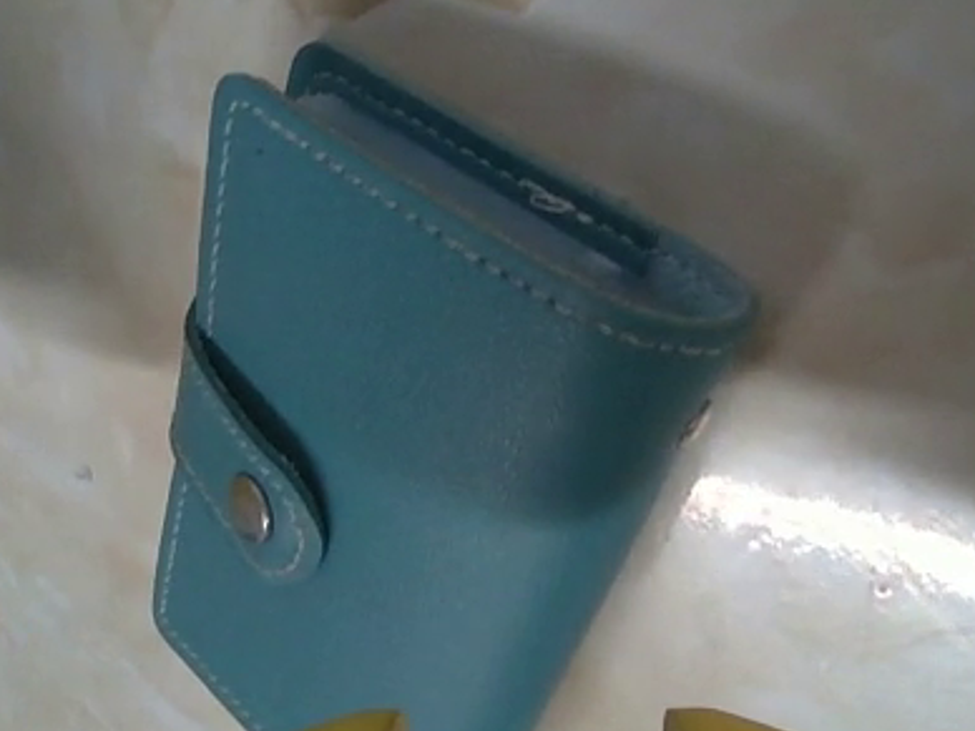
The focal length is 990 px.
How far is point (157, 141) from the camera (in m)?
0.161
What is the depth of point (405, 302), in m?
0.116
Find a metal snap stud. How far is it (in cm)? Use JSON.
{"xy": [247, 503], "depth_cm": 13.8}
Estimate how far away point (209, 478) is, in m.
0.144
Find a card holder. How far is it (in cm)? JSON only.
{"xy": [456, 357], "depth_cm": 11.4}
